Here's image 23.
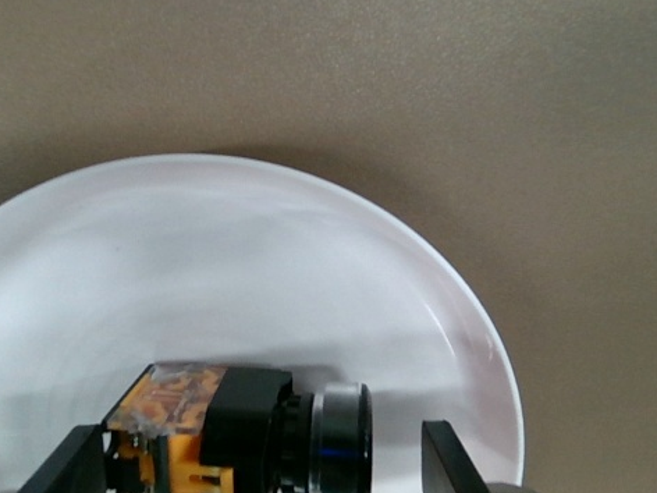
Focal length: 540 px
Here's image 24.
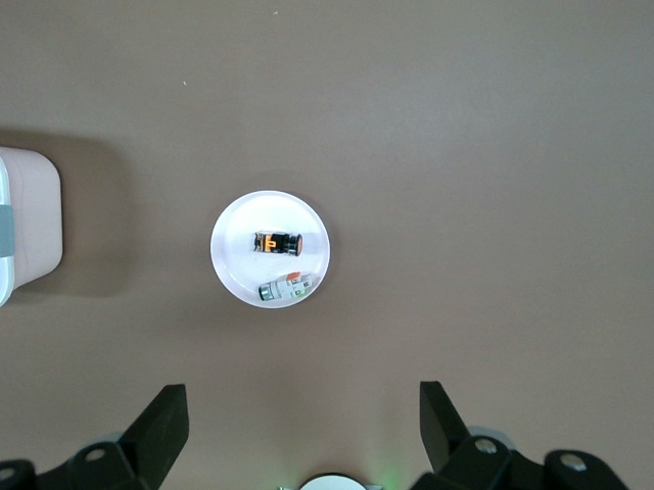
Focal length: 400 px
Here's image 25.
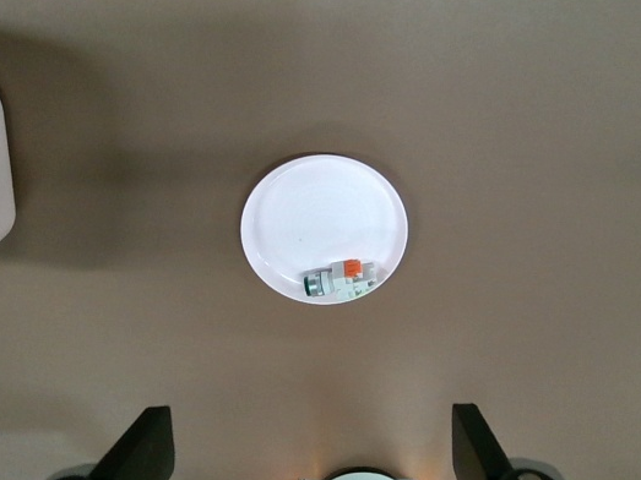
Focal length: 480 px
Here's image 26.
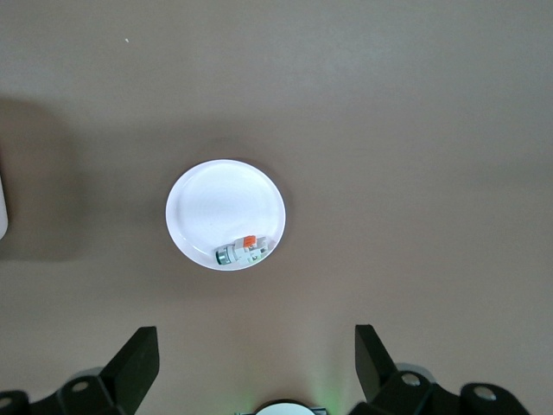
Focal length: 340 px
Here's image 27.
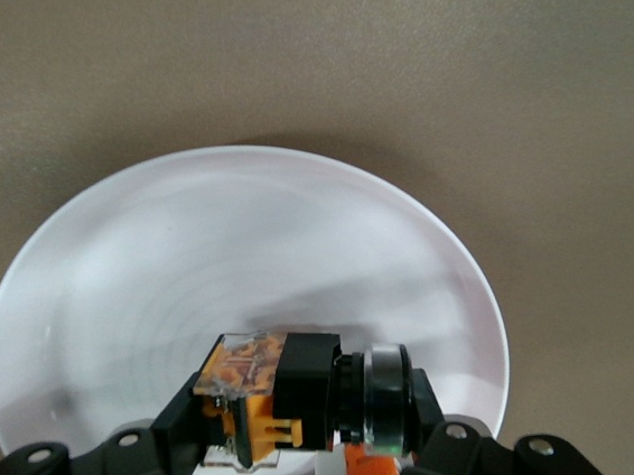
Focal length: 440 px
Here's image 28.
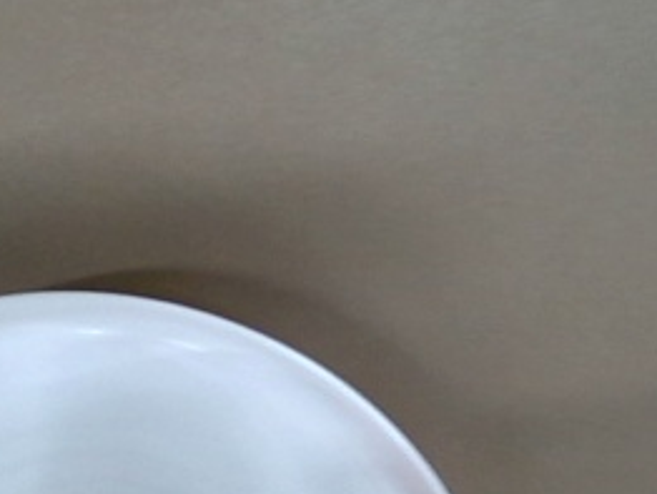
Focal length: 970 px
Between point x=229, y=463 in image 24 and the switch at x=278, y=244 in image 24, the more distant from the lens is point x=229, y=463 in image 24.
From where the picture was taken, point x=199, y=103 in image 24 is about 0.589 metres away.
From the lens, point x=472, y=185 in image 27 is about 0.153 metres away.
